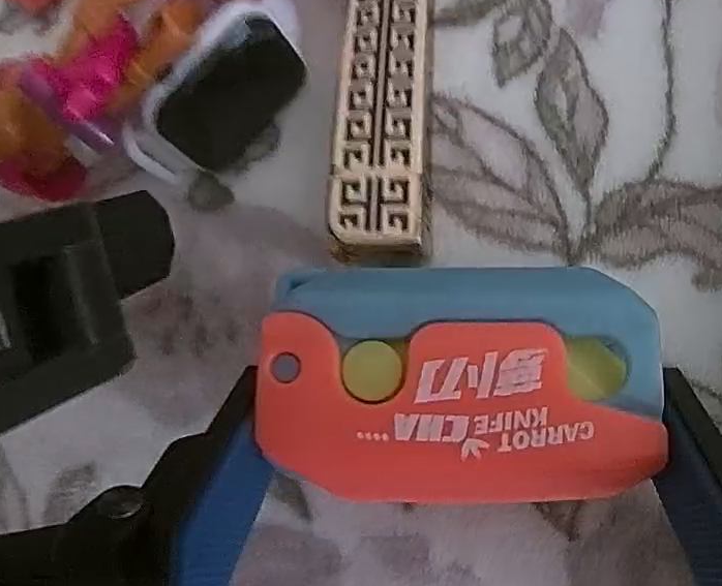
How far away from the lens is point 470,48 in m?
0.15

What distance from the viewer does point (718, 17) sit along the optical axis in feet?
0.44

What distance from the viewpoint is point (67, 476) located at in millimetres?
156

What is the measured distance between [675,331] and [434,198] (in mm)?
62

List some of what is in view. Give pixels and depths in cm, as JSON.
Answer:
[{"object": "stiff carrot knife toy", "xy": [460, 384], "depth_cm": 10.1}]

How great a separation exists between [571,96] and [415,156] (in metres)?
0.04

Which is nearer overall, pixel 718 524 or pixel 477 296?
pixel 718 524

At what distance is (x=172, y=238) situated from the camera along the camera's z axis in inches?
5.27

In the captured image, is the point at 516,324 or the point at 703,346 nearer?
the point at 516,324

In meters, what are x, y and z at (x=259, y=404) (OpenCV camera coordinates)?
(-0.017, 0.019, 0.106)

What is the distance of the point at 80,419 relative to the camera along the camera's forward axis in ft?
0.52

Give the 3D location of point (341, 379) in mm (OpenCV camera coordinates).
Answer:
(-3, 14, 105)

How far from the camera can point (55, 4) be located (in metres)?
0.19

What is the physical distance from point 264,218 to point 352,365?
0.06 m

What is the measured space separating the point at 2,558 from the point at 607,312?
0.335 feet

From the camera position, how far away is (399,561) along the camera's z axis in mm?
133

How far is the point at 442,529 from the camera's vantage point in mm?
132
